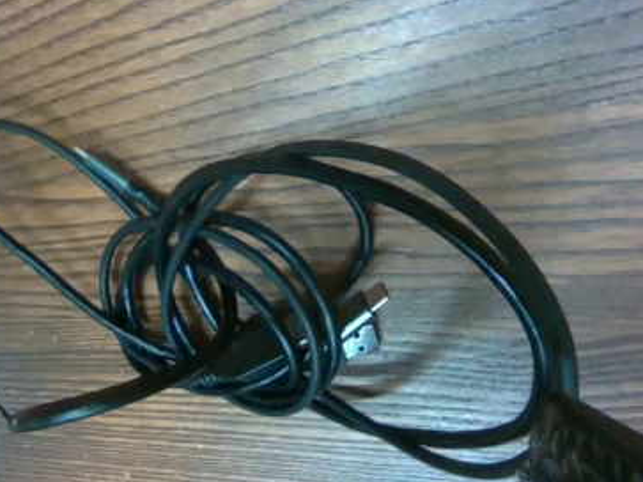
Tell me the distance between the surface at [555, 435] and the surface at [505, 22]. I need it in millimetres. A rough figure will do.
Roughly 131 millimeters
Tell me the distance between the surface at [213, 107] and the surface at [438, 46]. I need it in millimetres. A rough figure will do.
Roughly 80 millimeters
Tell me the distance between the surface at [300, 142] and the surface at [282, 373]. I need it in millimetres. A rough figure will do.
Roughly 79 millimeters
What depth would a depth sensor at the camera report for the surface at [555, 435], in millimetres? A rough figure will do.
Roughly 93 millimeters
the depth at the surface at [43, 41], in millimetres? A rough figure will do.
Roughly 214 millimeters
